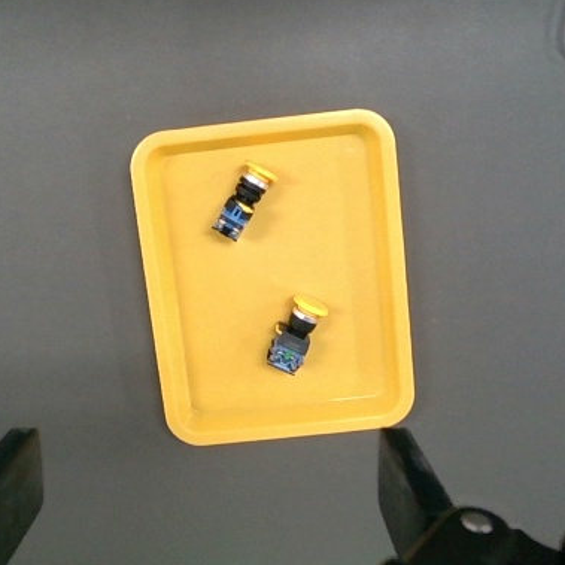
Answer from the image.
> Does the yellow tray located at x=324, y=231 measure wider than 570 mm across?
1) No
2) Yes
1) No
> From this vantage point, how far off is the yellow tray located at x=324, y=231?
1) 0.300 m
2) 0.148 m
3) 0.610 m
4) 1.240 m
3) 0.610 m
